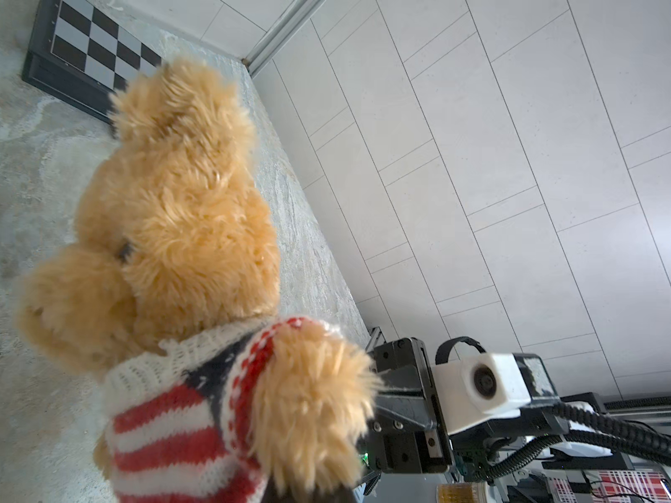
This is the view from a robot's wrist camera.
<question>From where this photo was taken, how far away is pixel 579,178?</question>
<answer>Looks like 59.4cm.</answer>
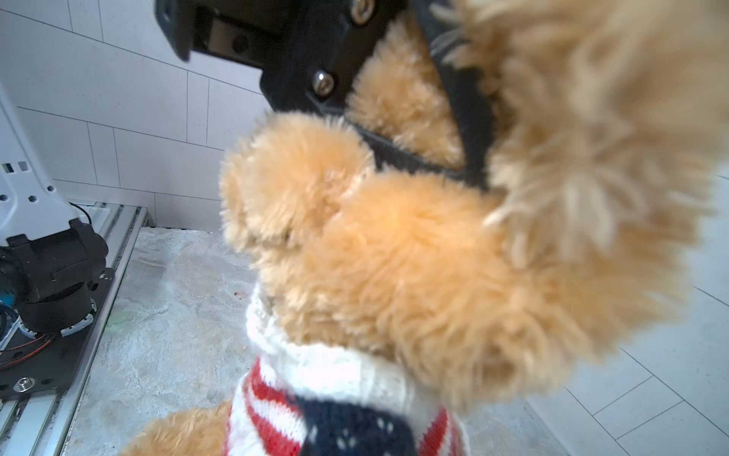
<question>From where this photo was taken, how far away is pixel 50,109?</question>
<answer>Looks like 45.9cm.</answer>
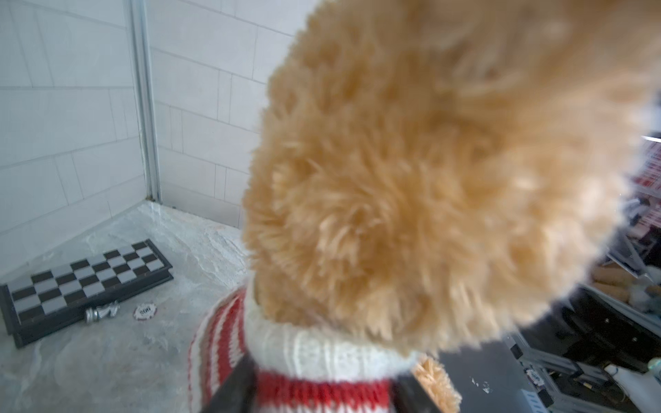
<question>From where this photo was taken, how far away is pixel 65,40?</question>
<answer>Looks like 49.6cm.</answer>
